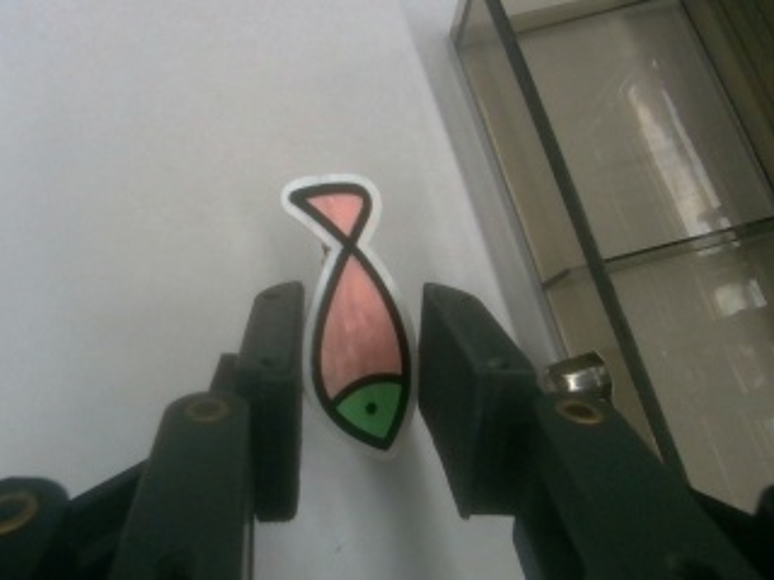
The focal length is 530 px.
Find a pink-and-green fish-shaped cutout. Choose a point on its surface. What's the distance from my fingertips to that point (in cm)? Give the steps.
Where the fingertips would meet: pixel (355, 320), depth ≈ 11.2 cm
Pink-and-green fish-shaped cutout: pixel (359, 351), depth ≈ 8.8 cm
Forward = object depth - fingertip depth = 8.8 - 11.2 = -2.4 cm
Right of the fingertips ≈ -0.1 cm
Down from the fingertips ≈ 0.4 cm
Total distance = sqrt(forward^2 + right^2 + down^2) = sqrt((-2.4)^2 + (-0.1)^2 + 0.4^2) = 2.4 cm
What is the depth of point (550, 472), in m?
0.061
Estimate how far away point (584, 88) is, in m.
0.147
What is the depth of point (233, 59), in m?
0.153
